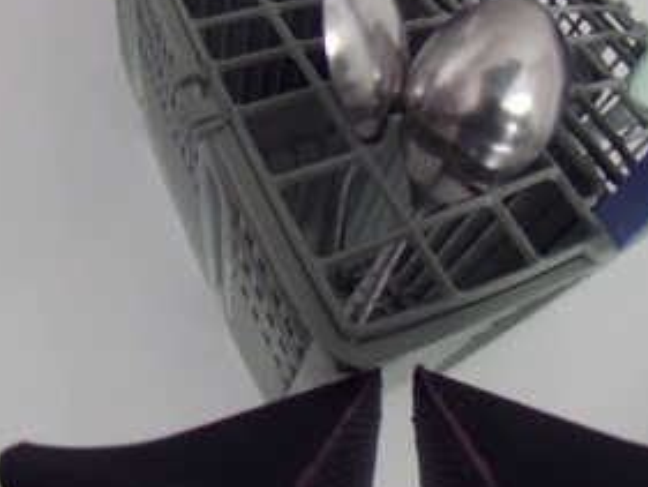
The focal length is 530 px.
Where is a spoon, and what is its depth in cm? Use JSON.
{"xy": [487, 72], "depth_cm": 8.1}
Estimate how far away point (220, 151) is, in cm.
8.8
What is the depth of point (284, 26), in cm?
9.9
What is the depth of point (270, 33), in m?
0.102
